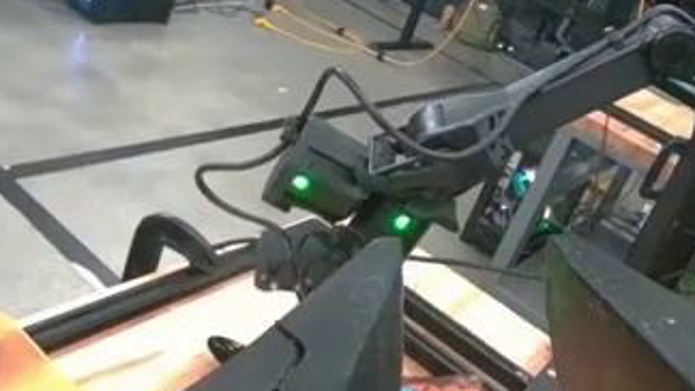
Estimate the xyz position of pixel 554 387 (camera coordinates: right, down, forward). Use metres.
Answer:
(0.213, 0.197, 0.710)

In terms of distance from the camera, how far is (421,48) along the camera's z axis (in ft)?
17.259

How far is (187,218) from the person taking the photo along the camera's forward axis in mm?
2472

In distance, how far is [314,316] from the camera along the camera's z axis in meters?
0.078

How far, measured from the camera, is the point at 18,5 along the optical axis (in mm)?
3561

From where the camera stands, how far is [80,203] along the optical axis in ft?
7.710

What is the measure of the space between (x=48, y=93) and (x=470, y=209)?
5.837 feet

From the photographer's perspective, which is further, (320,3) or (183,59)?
(320,3)

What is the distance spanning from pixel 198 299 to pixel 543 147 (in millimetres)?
2202

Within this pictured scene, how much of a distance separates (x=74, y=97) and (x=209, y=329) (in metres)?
2.526

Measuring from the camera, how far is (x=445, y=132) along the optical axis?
1.733 feet

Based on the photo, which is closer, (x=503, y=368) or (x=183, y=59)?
(x=503, y=368)

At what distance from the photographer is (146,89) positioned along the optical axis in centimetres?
323.4

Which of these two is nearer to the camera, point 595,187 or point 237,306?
point 237,306

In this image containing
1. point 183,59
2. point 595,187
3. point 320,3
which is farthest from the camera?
point 320,3

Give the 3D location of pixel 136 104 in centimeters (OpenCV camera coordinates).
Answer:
(-89.8, -39.5, 306.8)

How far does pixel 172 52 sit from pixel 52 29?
1.870ft

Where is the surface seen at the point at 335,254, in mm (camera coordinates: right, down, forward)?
(-8, 48, 583)

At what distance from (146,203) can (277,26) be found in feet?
8.303

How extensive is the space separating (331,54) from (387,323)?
15.127 feet

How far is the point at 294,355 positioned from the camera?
7.0 cm

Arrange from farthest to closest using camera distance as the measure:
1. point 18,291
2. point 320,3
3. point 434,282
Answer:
1. point 320,3
2. point 18,291
3. point 434,282

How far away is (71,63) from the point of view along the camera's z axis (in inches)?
126.60
